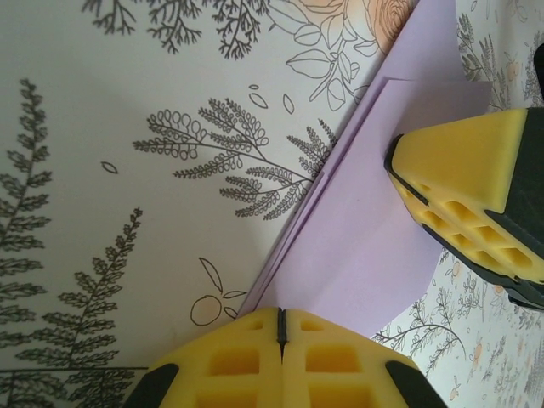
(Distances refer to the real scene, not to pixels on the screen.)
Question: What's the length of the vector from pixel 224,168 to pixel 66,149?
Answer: 3.3 cm

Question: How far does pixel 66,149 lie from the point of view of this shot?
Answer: 5.9 cm

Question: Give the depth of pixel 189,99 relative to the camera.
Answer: 7.2 cm

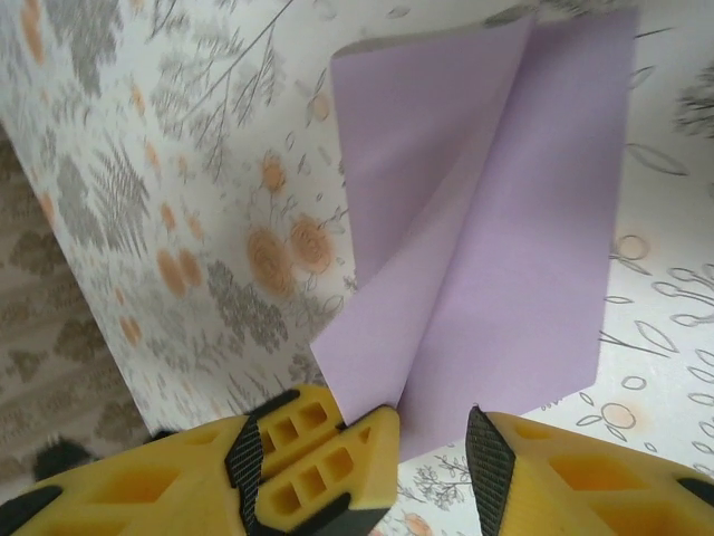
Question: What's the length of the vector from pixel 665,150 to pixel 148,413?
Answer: 65.5 cm

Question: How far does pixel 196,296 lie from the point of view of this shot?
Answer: 32.5 cm

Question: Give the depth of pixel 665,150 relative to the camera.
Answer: 10.0 cm

